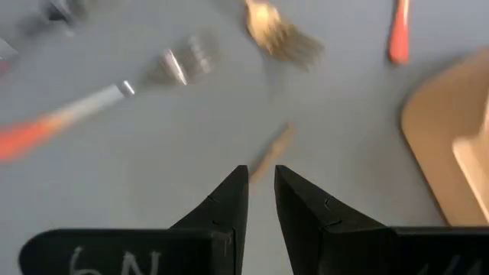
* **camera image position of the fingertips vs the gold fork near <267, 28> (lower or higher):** lower
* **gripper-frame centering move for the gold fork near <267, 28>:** right: 7 millimeters, then up: 65 millimeters
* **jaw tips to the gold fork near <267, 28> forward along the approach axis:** 106 millimeters
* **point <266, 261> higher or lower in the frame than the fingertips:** lower
